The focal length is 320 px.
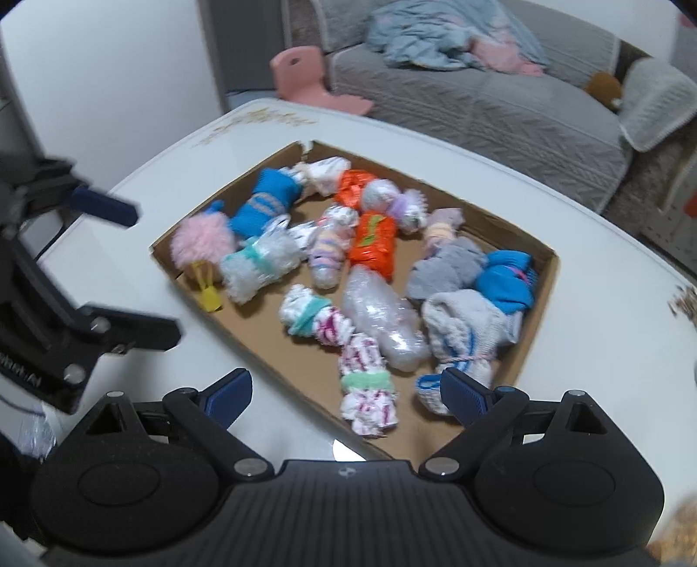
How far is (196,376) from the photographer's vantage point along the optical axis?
25.4 cm

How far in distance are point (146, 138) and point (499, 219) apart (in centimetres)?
124.2

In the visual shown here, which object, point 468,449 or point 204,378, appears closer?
point 468,449

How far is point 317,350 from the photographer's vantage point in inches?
9.88

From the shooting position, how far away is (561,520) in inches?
1.45

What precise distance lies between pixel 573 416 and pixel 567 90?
1340 millimetres

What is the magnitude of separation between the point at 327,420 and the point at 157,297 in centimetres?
21.7

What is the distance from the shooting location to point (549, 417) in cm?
7.8

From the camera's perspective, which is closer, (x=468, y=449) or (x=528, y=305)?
(x=468, y=449)

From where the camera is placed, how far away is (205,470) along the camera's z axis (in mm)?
53

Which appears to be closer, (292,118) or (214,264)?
(214,264)

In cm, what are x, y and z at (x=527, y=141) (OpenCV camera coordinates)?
(57.1, -51.1, 83.6)

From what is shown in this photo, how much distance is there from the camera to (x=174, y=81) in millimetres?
903

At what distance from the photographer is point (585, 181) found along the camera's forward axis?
79.6 centimetres

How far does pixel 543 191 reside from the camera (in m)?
0.384

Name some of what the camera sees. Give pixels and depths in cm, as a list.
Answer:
- shallow cardboard box (540, 305): 22.1 cm

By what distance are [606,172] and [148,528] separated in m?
1.177

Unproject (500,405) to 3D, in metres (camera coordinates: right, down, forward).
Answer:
(0.043, 0.029, 0.081)
